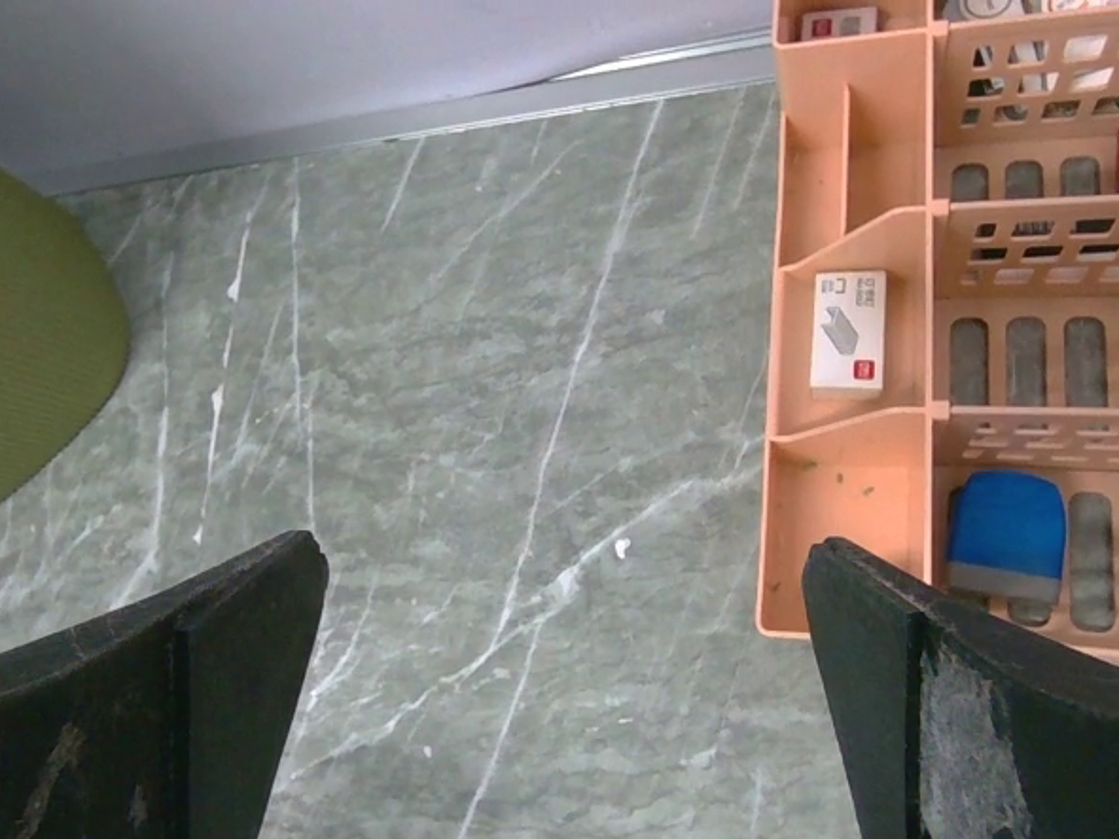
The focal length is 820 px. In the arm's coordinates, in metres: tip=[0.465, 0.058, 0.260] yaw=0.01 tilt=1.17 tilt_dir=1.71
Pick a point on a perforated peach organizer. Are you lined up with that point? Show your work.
Perforated peach organizer: pixel (1078, 374)
Spot straight below the gripper: (742, 637)
Offset right in the picture ~ 0.154 m
Offset up in the picture ~ 0.110 m
Picture right, in the arm's axes = (cos(yaw), sin(yaw)) = (cos(0.01), sin(0.01)) = (1.000, 0.010)
Picture up, in the arm's axes = (-sin(yaw), cos(yaw)) = (-0.010, 1.000)
Move = offset right * picture right + offset up * picture up = 0.154 * (1.000, 0.010) + 0.110 * (-0.010, 1.000) = (0.153, 0.112) m
New position = tip + move = (0.465, 0.058) + (0.153, 0.112) = (0.618, 0.170) m
Distance to move = sqrt(0.153**2 + 0.112**2) = 0.190 m
Lined up (within 0.02 m)? 0.190 >= 0.02, so no
